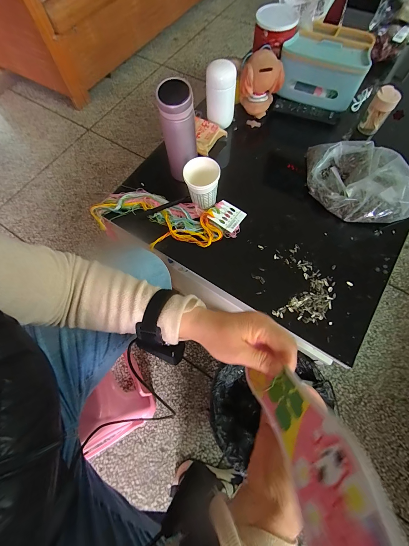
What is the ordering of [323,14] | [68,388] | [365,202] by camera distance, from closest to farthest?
[68,388], [365,202], [323,14]

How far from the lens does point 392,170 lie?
1.468ft

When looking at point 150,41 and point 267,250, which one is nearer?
point 267,250

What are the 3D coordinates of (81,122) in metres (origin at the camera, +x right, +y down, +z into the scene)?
(-0.620, -0.756, 1.200)

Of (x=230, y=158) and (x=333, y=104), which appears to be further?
(x=230, y=158)

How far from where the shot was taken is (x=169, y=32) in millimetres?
1462

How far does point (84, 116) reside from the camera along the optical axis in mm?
1217

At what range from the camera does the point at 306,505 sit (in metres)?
0.185

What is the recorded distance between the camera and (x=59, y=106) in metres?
1.264

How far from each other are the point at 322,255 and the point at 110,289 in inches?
16.09

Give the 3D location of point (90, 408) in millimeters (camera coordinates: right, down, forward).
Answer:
(-240, 286, 503)

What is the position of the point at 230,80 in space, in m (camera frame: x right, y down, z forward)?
(0.057, -0.418, 0.519)

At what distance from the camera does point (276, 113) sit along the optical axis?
0.633 m

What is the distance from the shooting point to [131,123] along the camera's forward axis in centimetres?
118.3

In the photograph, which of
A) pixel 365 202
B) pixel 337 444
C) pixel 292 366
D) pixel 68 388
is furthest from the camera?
pixel 365 202

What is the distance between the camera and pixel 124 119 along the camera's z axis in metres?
1.202

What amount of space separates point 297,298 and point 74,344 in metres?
0.397

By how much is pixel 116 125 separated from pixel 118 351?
1.194 meters

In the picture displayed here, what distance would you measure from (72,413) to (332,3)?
1.057 meters

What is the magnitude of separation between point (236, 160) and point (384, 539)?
80.2 centimetres

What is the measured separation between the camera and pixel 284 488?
0.725 feet

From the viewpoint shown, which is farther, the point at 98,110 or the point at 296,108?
the point at 98,110

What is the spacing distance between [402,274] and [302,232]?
0.597 m
